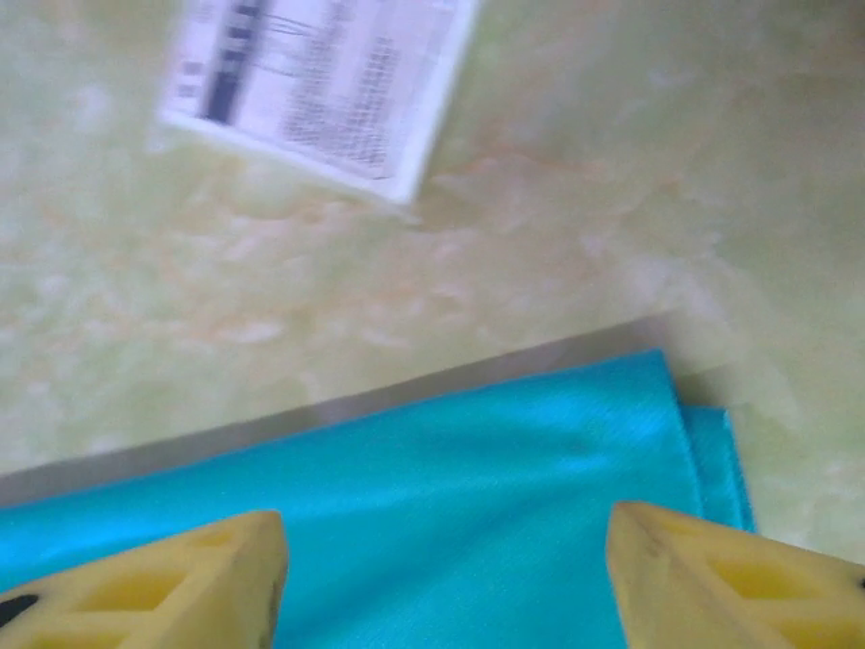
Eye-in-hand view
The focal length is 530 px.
1. I'd like the distance from the camera to the shirt seen at (x=407, y=502).
17.1 centimetres
2. What's the horizontal offset of the shirt seen at (x=407, y=502) from the tool tip in this view?
left: 1.1 centimetres
3. Along the gripper's pointing direction, how far is the fingertip plane from the white packet seen at (x=325, y=83)?
10.7 centimetres
